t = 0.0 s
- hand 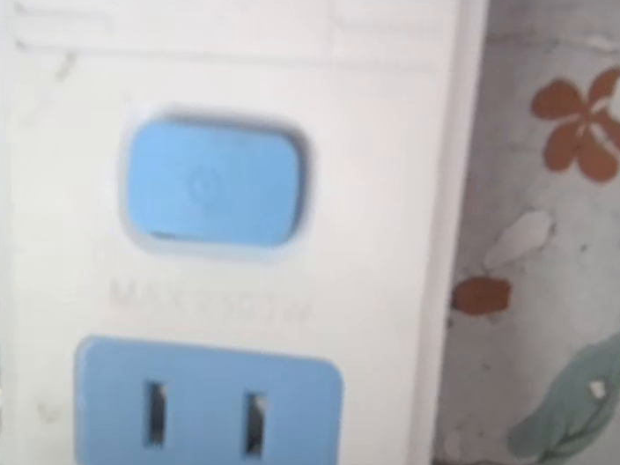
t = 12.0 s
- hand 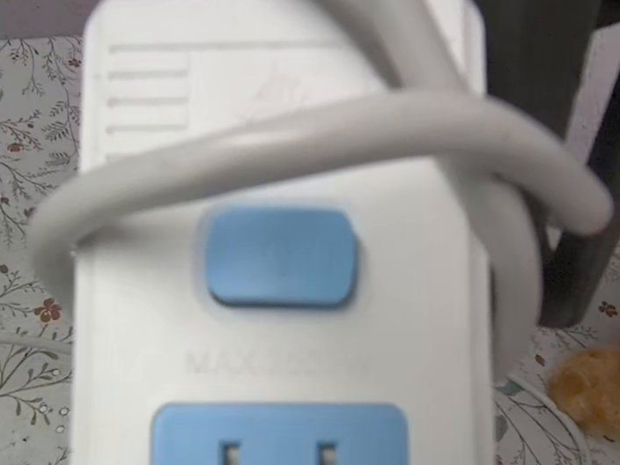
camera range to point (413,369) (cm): 7.3
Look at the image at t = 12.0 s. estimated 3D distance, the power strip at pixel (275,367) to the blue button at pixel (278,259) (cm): 1.3
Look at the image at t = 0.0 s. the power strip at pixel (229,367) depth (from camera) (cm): 6.7
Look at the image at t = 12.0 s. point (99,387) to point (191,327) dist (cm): 1.3
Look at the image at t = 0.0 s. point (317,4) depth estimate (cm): 6.9
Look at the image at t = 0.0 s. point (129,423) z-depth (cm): 6.7
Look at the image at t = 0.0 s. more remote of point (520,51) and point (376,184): point (520,51)
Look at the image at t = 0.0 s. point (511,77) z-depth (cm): 10.1
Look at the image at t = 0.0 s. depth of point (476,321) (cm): 10.2
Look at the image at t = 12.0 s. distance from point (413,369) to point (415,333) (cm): 0.4
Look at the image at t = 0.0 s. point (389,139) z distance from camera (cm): 6.8
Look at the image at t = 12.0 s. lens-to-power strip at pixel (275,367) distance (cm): 7.2
